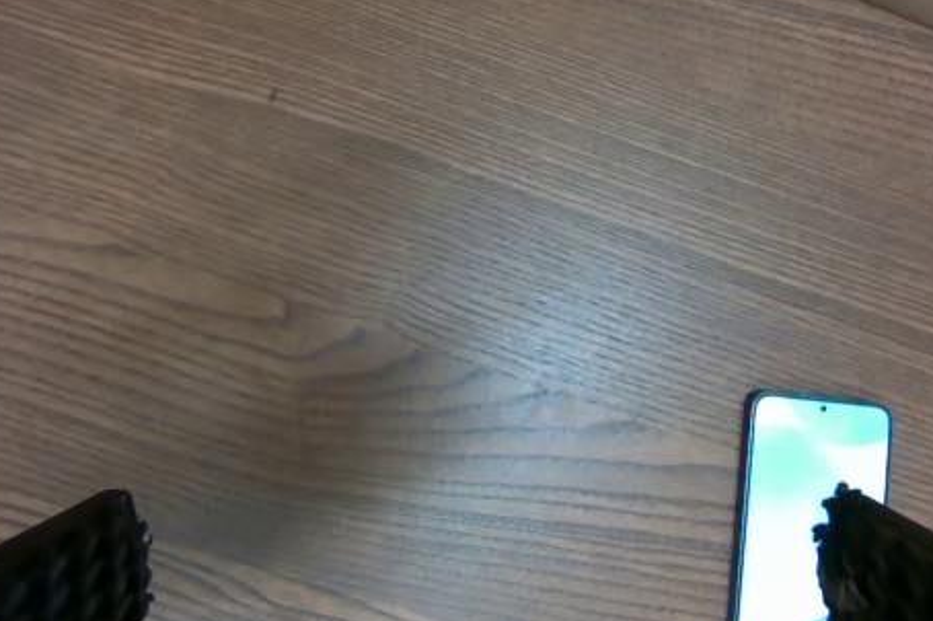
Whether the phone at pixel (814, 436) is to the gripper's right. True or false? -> true
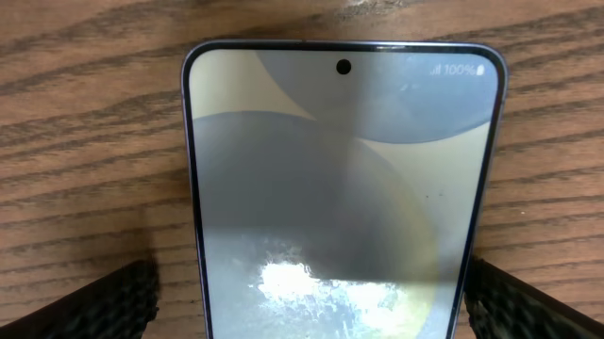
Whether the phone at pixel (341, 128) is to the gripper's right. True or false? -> true
